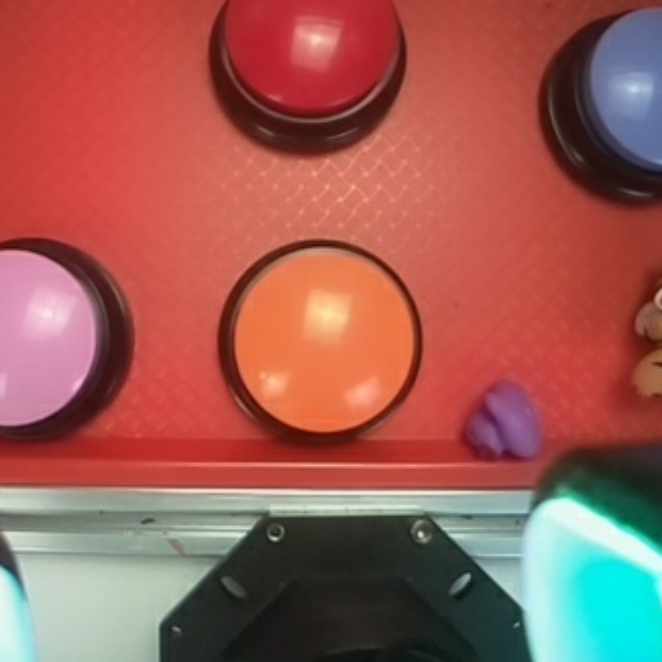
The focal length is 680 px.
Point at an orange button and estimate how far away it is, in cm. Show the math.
Position in the image: (322, 337)
Edges: (221, 341), (420, 341)
Size in pixels = 420 - 221 = 199 px
Actual size ≈ 7.8 cm
Depth = focal length * actual size / size in pixels = 680 * 7.8 / 199 = 26.7 cm
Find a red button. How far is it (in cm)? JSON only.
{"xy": [308, 35], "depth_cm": 26.9}
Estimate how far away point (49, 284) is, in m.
0.256
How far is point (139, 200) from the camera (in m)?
0.299
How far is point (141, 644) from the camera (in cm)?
28.2
